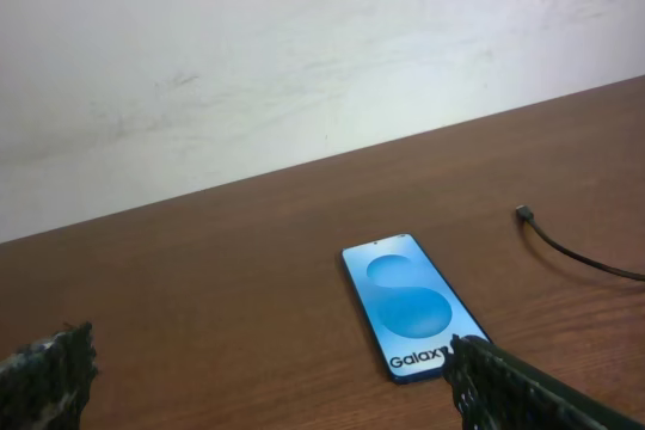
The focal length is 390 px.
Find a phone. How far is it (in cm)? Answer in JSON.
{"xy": [416, 311], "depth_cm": 30.9}
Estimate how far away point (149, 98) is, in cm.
55.9
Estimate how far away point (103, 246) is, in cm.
54.5
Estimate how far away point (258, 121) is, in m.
0.593
